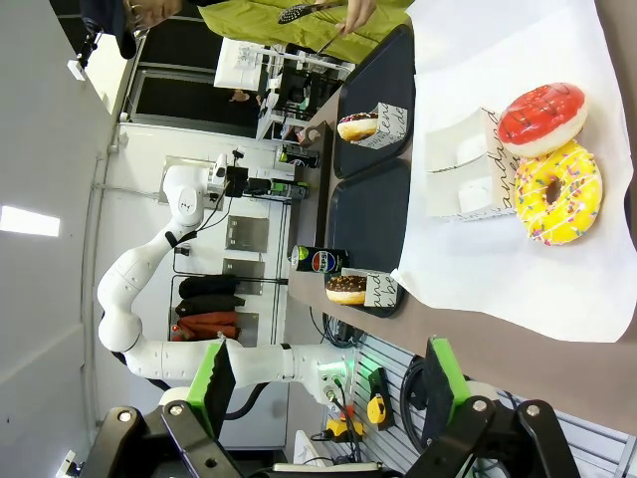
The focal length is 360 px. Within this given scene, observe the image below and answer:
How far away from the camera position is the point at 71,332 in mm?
2365

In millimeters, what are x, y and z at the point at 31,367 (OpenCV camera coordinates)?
(-1877, 794, 1711)

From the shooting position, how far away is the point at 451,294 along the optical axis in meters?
0.386

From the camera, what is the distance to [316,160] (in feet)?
3.229

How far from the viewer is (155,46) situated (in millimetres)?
3123

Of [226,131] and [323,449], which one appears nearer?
[323,449]

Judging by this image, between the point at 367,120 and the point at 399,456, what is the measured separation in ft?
2.362

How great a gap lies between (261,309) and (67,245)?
1842mm

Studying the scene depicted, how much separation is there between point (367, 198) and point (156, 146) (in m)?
3.079

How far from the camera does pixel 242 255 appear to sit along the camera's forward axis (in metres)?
3.348

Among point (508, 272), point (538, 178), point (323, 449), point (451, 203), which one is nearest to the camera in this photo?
point (538, 178)

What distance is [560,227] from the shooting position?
24.6 cm

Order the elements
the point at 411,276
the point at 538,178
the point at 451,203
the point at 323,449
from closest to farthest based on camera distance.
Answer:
the point at 538,178 → the point at 451,203 → the point at 411,276 → the point at 323,449

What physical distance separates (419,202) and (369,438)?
2.318ft

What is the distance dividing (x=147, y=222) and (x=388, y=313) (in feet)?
10.216

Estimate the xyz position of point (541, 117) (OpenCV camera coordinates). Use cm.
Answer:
(18.3, -10.6, 24.3)

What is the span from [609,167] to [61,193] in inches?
110.57

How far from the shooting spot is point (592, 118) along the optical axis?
234 mm

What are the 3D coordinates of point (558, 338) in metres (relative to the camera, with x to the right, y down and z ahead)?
(0.207, 0.079, 0.256)

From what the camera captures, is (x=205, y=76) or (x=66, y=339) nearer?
(x=66, y=339)

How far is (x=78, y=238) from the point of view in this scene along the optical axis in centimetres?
248.0

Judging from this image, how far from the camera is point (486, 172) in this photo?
1.064 feet

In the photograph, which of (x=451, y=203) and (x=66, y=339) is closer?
(x=451, y=203)
